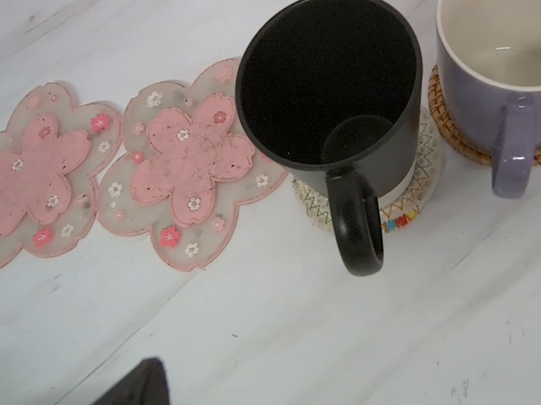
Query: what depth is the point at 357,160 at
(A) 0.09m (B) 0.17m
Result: (B) 0.17m
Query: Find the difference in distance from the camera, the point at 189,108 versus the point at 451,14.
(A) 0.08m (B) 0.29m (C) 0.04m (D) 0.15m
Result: (D) 0.15m
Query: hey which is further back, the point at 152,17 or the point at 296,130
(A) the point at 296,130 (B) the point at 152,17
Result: (B) the point at 152,17
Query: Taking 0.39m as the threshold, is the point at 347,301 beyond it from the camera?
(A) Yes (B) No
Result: (B) No
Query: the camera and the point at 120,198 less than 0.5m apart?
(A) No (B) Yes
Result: (B) Yes
